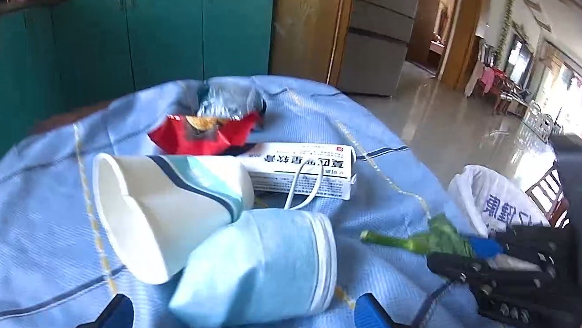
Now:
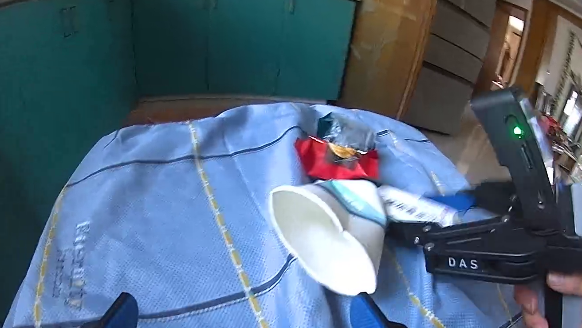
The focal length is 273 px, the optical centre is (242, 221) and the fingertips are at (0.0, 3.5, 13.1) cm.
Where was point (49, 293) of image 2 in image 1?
out of view
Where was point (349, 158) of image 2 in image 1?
[212, 129]
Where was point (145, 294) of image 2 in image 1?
[23, 290]
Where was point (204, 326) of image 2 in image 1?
[68, 313]
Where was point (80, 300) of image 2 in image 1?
out of view
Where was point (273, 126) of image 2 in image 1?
[156, 107]
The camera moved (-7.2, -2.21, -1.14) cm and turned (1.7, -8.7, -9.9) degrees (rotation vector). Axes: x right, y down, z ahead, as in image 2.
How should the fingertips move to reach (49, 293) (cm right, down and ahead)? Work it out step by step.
Match in image 1: out of view, so can't triangulate
Depth by eye ≈ 16.5 cm
Right of the camera ≈ -14.7 cm
Down from the camera ≈ 5.5 cm
From the fingertips = (right, down, depth) − fingertips = (-14.7, 5.5, 16.5) − (0.0, 3.5, 13.1) = (-14.7, 2.0, 3.4) cm
Between the fingers? no
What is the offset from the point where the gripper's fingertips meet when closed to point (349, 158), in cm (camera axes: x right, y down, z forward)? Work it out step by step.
Match in image 1: (212, 129)
Lens distortion: too large to triangulate
Depth by eye ≈ 26.8 cm
Right of the camera ≈ 11.3 cm
Down from the camera ≈ -6.6 cm
From the fingertips = (right, down, depth) − fingertips = (11.3, -6.6, 26.8) − (0.0, 3.5, 13.1) = (11.3, -10.1, 13.7) cm
Between the fingers? no
